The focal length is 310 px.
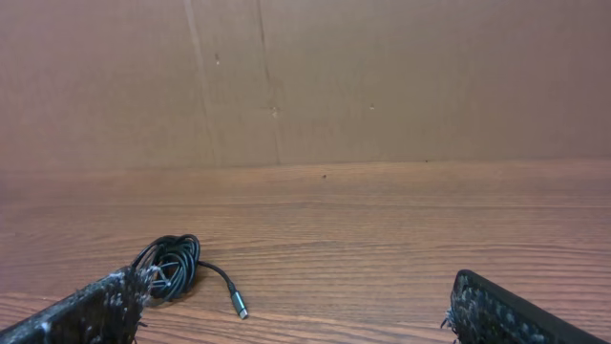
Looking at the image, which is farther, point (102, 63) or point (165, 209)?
point (102, 63)

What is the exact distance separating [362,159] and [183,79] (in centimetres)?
39.4

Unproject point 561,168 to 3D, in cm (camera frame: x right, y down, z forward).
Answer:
(43.7, -0.3, 51.7)

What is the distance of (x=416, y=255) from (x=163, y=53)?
1.905 feet

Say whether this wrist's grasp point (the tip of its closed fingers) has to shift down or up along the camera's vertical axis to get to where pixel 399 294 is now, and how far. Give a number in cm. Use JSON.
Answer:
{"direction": "down", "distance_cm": 9.3}

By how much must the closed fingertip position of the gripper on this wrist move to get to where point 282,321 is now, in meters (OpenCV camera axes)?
(-0.020, 0.114, 0.210)

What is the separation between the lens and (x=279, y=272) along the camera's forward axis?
36.7 centimetres

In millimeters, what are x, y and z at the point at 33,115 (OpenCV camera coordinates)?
(-634, -130, 724)

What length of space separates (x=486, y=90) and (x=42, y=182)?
97.4 cm

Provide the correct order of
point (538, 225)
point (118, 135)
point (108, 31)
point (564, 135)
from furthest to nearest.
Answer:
1. point (118, 135)
2. point (108, 31)
3. point (564, 135)
4. point (538, 225)

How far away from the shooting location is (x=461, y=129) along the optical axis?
0.566m

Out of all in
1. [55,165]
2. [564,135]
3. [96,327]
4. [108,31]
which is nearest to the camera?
[96,327]

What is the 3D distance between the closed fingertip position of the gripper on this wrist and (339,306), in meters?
0.245

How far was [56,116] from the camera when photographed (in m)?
0.713

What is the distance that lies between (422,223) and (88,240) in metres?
0.502

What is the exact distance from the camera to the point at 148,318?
0.325 meters

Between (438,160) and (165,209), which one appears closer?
(165,209)

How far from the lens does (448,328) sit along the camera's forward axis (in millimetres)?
278

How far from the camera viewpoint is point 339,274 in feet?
1.156

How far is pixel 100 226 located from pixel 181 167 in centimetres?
23.1

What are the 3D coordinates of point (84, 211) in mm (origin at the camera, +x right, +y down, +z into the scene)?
(-403, 76, 566)

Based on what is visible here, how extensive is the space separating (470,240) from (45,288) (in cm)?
53.4

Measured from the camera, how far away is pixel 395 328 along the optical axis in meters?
0.283

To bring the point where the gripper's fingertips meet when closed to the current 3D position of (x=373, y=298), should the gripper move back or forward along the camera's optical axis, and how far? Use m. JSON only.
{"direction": "forward", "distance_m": 0.222}

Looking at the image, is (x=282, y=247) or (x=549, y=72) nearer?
(x=282, y=247)

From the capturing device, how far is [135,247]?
1.458 ft

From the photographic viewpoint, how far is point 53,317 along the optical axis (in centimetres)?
6.0
